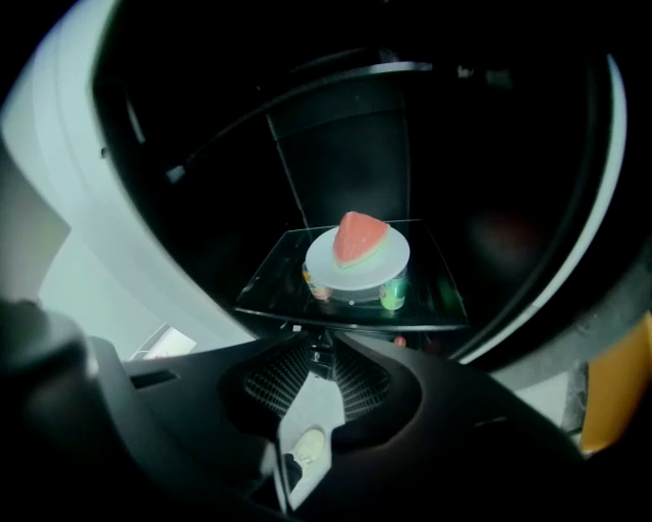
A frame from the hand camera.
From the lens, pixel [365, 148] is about 25.6 centimeters away.
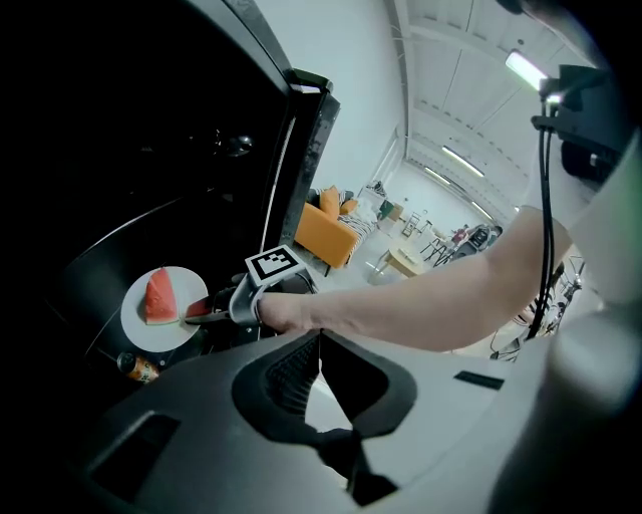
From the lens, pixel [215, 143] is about 13.7 centimeters away.
